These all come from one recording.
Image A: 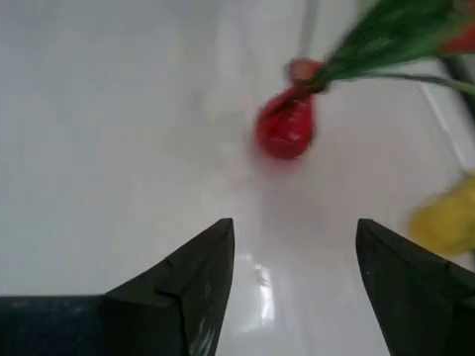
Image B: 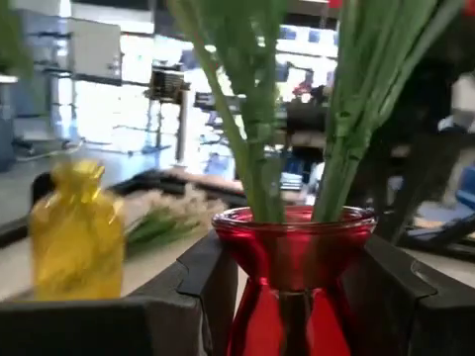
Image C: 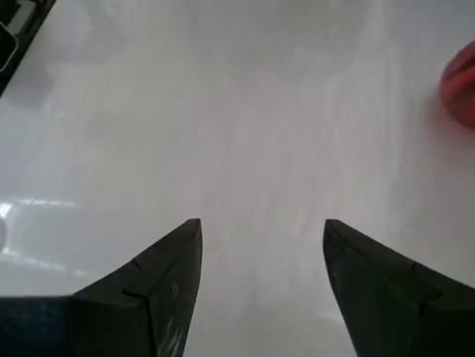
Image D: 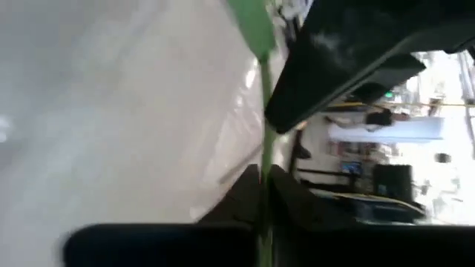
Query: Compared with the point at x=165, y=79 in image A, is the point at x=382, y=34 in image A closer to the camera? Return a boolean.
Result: True
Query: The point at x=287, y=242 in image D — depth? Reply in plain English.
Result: In camera coordinates, the point at x=287, y=242 in image D has a depth of 6.9 cm.
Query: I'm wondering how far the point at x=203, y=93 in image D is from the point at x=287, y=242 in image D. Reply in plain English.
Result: Between the point at x=287, y=242 in image D and the point at x=203, y=93 in image D, the distance is 21.2 cm.
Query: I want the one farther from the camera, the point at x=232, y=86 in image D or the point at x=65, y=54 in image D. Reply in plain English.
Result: Given the point at x=232, y=86 in image D and the point at x=65, y=54 in image D, the farther one from the lens is the point at x=232, y=86 in image D.
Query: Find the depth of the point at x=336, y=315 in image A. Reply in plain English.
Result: The point at x=336, y=315 in image A sits 28.1 cm from the camera.
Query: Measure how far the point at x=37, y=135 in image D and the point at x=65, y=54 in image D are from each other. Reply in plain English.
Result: The segment joining the point at x=37, y=135 in image D and the point at x=65, y=54 in image D has a length of 5.1 cm.
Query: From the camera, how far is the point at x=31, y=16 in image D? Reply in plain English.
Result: From the lens, the point at x=31, y=16 in image D is about 12.8 cm away.
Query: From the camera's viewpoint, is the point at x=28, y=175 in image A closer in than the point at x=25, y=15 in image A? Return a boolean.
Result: True
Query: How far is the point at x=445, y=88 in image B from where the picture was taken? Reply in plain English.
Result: Relative to the camera, the point at x=445, y=88 in image B sits at a depth of 20.0 cm.
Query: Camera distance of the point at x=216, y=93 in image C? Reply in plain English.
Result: The point at x=216, y=93 in image C sits 27.6 cm from the camera.
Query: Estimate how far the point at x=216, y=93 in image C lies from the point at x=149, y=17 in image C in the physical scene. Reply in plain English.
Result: The actual distance between the point at x=149, y=17 in image C and the point at x=216, y=93 in image C is close to 12.7 cm.
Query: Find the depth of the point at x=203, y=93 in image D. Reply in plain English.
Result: The camera is separated from the point at x=203, y=93 in image D by 26.0 cm.
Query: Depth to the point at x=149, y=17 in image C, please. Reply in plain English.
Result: From the lens, the point at x=149, y=17 in image C is about 32.5 cm away.
